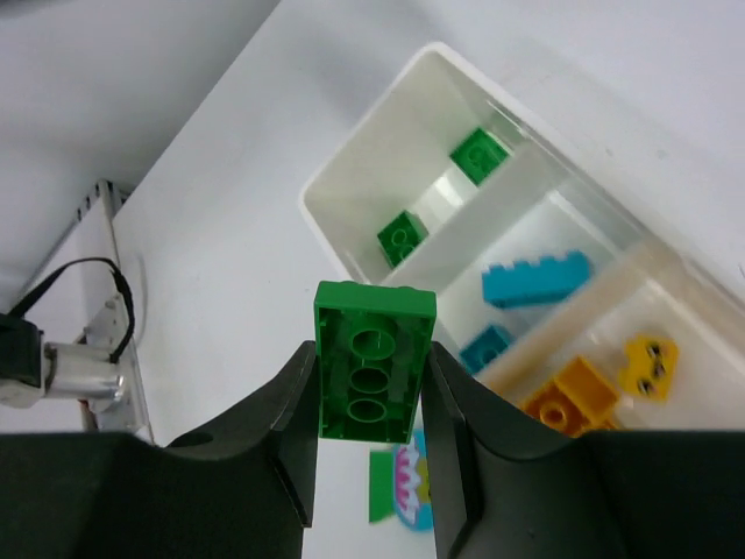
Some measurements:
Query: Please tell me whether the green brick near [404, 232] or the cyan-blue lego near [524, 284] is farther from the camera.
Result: the green brick
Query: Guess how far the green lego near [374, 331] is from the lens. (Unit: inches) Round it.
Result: around 5 in
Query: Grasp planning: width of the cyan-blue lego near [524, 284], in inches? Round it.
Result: around 1 in
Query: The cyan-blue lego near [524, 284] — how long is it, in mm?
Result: around 64 mm
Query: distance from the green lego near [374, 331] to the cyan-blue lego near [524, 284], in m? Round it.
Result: around 0.17 m
